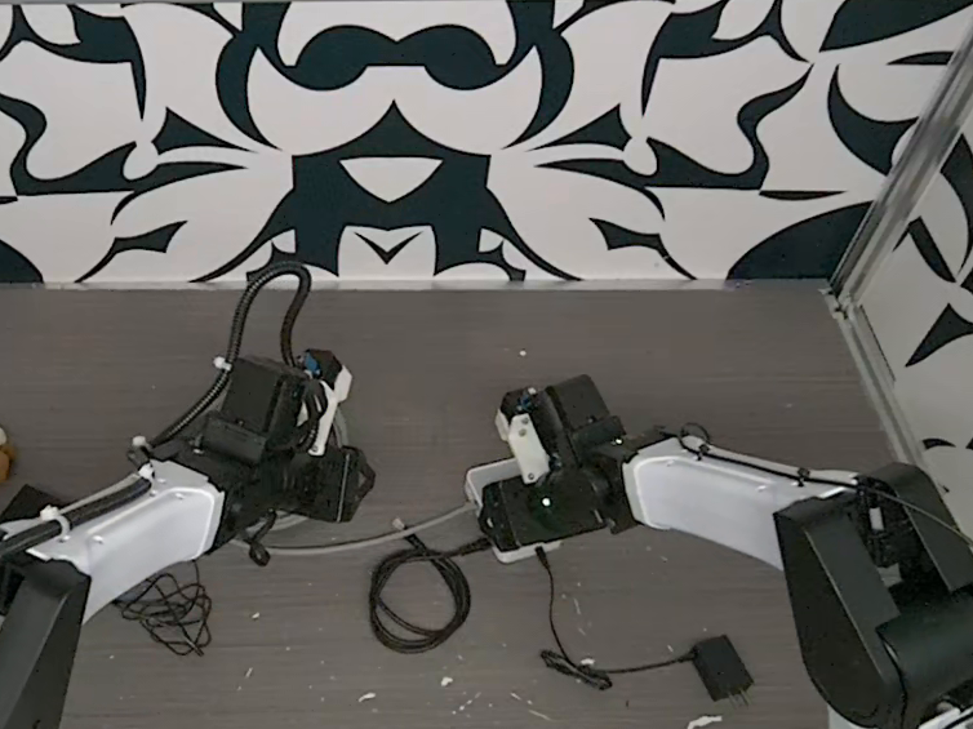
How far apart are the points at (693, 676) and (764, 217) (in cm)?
60.0
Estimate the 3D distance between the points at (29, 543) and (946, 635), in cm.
50.3
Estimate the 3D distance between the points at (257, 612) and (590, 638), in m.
0.324
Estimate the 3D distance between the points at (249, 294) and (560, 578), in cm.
45.3
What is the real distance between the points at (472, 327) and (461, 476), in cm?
28.2
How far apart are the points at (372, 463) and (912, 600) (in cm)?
61.1
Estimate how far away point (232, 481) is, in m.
0.690
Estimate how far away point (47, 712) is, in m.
0.524
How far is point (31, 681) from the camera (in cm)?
48.4
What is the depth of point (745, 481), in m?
0.629
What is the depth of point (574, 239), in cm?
123.6
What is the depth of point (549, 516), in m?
0.893
